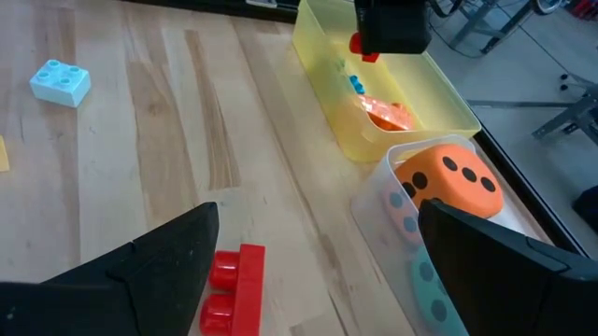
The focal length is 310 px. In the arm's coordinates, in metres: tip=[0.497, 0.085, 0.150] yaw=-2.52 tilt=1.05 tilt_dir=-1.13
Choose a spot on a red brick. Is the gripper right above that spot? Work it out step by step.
Red brick: at (234, 288)
Where the gripper would land: (258, 303)
Offset right in the picture ≈ -0.016 m
Offset up in the picture ≈ 0.009 m
Picture right, in the arm's axes = (cos(yaw), sin(yaw)) = (cos(-2.52), sin(-2.52)) = (-0.813, -0.582)
Picture up, in the arm's axes = (-sin(yaw), cos(yaw)) = (0.582, -0.813)
Move = offset right × picture right + offset up × picture up = -0.016 × (-0.813, -0.582) + 0.009 × (0.582, -0.813) = (0.018, 0.002) m
New position = tip + move = (0.497, 0.085) + (0.018, 0.002) = (0.515, 0.087) m
Length of the move = √(0.018² + 0.002²) = 0.018 m
Lined up (within 0.02 m)? 0.018 < 0.02, so yes
